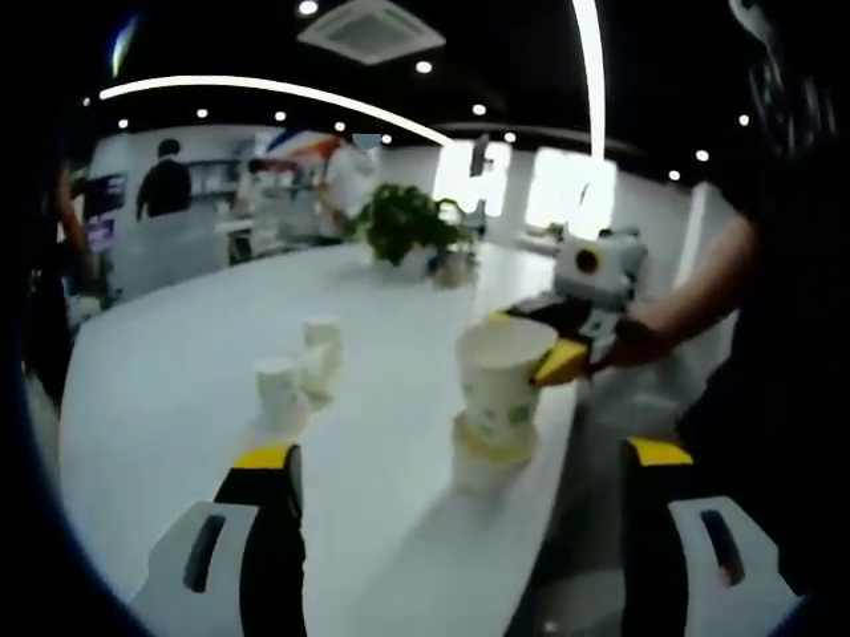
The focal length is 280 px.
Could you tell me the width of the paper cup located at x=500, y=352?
55 mm
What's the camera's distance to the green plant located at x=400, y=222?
738 mm
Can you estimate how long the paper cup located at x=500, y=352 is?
92 mm
